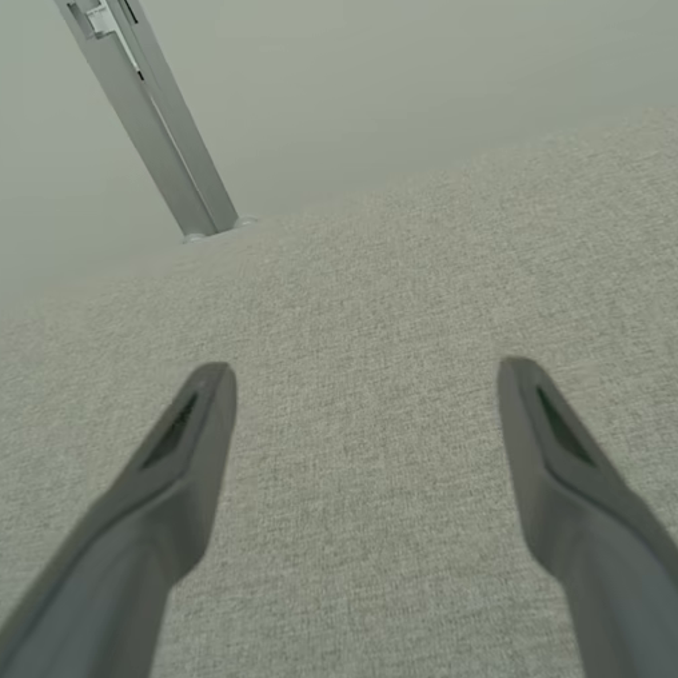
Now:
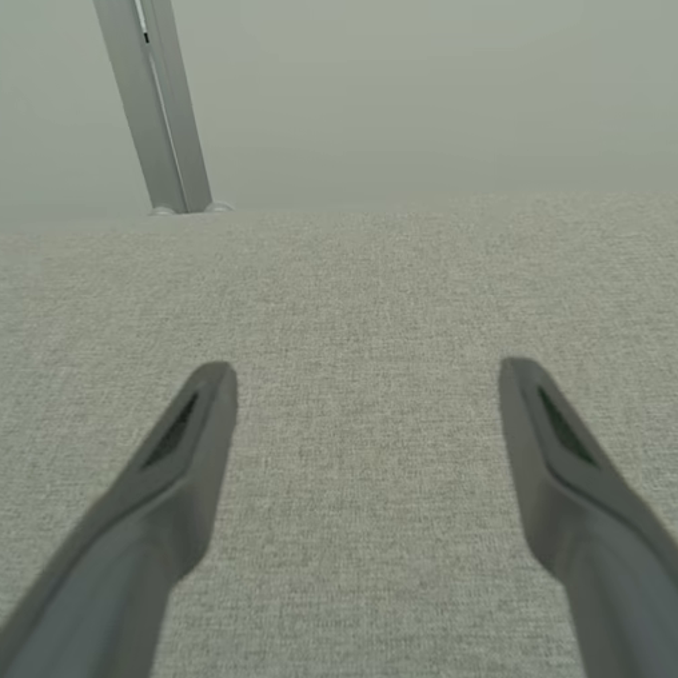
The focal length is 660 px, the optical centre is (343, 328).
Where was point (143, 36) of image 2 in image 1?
[137, 75]
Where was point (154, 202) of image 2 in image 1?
[184, 230]
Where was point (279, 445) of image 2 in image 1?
[324, 445]
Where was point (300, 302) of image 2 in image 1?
[325, 300]
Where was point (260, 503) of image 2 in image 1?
[314, 506]
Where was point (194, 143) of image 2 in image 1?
[209, 164]
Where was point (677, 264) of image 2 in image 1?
out of view
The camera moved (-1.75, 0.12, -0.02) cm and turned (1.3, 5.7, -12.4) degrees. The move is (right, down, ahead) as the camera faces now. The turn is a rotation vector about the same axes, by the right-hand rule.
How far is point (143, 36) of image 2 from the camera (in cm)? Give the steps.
In image 1: (137, 75)
Lens distortion: small
Without the rotation = (137, 75) rotated by (-1.3, -5.7, 12.4) degrees = (125, 38)
Parallax in x = 125 - 143 = -18 px
Pixels from centre = 125 - 343 = -218 px
Depth = (focal length * move right - pixels from centre * move ahead) / parallax = (660 * (-1.75) - (-218) * (-0.02)) / (-18) = (-1155 - 4.36) / (-18) = -1159.36 / (-18) = 64.4 cm
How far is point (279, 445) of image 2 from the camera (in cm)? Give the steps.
In image 1: (324, 445)
Lens distortion: small
Without the rotation = (324, 445) rotated by (-1.3, -5.7, 12.4) degrees = (231, 448)
Parallax in x = 231 - 279 = -48 px
Pixels from centre = 231 - 343 = -112 px
Depth = (focal length * move right - pixels from centre * move ahead) / parallax = (660 * (-1.75) - (-112) * (-0.02)) / (-48) = (-1155 - 2.24) / (-48) = -1157.24 / (-48) = 24.1 cm
